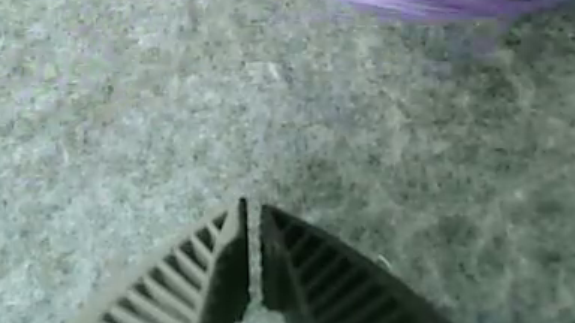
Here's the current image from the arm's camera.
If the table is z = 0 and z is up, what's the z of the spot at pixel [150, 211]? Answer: 0.0 in
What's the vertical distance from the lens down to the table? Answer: 6.0 in
